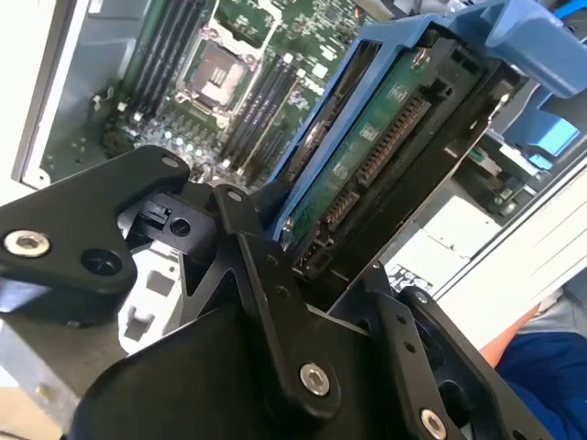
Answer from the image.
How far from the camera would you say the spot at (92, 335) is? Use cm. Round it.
About 6 cm.
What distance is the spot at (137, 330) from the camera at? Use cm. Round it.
Somewhere near 63 cm.
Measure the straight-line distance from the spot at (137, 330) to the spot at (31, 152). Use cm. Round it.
That's roughly 41 cm.
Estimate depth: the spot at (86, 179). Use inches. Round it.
The camera is 3 in from the spot at (86, 179).
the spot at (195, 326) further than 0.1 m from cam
no
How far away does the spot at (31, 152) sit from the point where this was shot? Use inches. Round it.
About 12 in from the camera.
